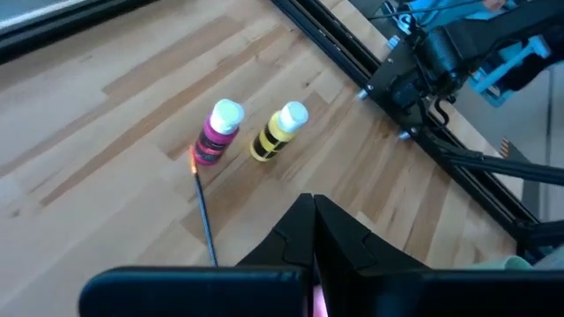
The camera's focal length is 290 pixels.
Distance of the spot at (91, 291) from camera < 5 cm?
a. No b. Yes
b. Yes
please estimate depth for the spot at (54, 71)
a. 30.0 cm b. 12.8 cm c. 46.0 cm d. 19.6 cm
a. 30.0 cm
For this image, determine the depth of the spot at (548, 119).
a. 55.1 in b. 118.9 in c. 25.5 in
b. 118.9 in
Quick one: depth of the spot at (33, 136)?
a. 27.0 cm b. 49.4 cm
a. 27.0 cm
